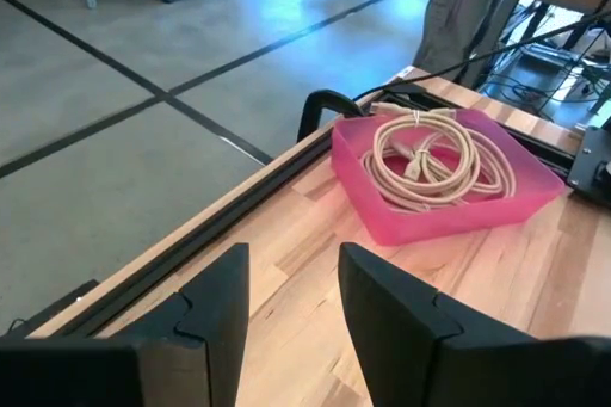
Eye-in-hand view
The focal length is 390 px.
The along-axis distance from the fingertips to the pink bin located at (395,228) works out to 12 inches.
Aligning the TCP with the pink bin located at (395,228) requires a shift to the right.
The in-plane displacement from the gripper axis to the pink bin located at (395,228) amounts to 6 inches to the right and 5 inches down.
